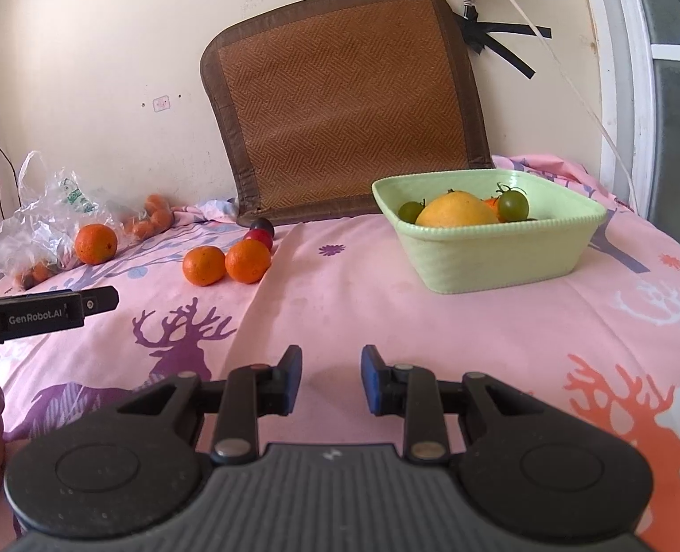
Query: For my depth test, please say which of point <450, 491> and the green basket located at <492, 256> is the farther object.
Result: The green basket located at <492, 256> is farther.
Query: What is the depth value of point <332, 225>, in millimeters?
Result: That's 367 mm.
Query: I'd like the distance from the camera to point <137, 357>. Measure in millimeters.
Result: 195 mm.
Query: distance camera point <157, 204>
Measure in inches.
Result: That's 19.5 in.
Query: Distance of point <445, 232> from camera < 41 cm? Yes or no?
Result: yes
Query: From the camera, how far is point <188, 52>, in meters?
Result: Roughly 0.395 m from the viewpoint.
